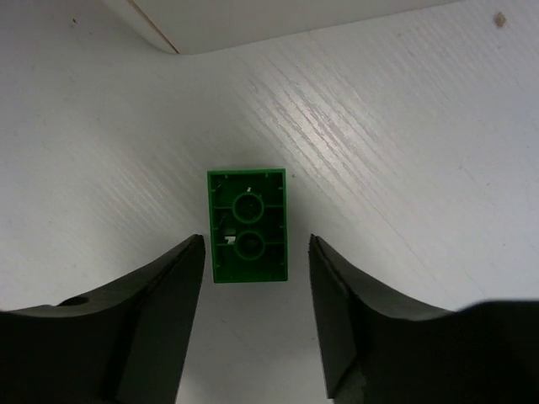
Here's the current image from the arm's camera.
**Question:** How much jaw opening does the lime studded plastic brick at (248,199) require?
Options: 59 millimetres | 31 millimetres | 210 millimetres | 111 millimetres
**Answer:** 31 millimetres

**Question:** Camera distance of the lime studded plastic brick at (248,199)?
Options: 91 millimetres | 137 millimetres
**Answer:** 137 millimetres

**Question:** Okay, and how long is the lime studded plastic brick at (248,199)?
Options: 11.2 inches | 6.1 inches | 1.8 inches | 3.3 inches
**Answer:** 1.8 inches

